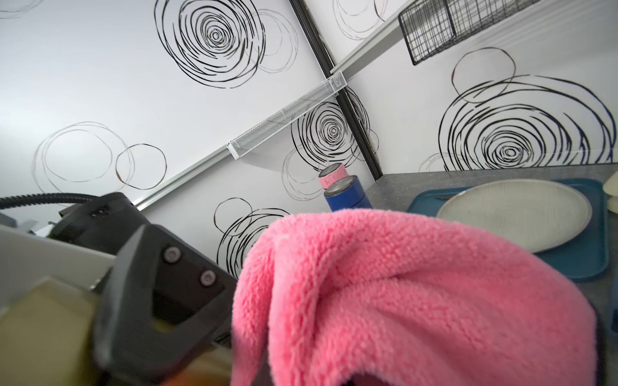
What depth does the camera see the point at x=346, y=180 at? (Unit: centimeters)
36.5 cm
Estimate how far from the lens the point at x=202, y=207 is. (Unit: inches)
26.3 in
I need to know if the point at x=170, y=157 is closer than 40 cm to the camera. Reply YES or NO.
NO
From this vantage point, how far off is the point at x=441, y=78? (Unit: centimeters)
56.7 cm
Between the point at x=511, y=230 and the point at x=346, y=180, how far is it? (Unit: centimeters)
29.2 cm
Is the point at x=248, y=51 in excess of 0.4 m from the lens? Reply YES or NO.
YES
